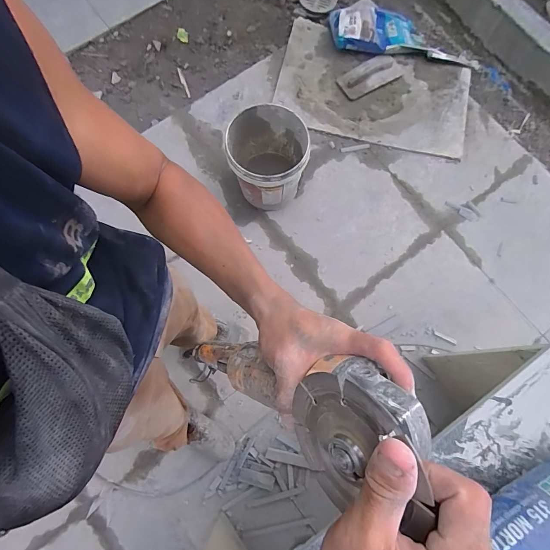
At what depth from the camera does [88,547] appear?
3.644ft

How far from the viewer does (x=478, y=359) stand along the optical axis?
99.5 cm

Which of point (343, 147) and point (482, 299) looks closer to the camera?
point (482, 299)

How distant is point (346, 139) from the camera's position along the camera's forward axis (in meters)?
1.58

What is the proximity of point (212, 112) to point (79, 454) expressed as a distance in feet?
5.36

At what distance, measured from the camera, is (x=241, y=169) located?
121.3 cm

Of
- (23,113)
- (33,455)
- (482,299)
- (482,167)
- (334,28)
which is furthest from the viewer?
(334,28)

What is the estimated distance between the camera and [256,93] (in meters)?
1.66

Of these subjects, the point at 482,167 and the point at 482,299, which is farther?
the point at 482,167

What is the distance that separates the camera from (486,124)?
1.58m

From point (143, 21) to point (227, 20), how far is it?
1.427ft

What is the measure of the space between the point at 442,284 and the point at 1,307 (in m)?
1.44

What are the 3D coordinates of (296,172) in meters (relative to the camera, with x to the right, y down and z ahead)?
(0.077, -0.361, 1.209)

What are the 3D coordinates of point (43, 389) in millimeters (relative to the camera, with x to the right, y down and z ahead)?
(-167, 83, 239)

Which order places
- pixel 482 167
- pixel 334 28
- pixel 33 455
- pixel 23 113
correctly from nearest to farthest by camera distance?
pixel 23 113
pixel 33 455
pixel 482 167
pixel 334 28

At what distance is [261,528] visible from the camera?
45.11 inches

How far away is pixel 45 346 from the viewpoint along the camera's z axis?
0.23m

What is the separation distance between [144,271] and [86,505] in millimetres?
1116

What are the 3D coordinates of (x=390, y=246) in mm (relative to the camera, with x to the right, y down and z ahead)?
(499, -120, 1447)

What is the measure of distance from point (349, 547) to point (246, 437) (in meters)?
1.18

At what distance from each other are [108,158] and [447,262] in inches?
55.93

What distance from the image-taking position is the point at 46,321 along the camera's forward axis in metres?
0.24

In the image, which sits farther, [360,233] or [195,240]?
[360,233]
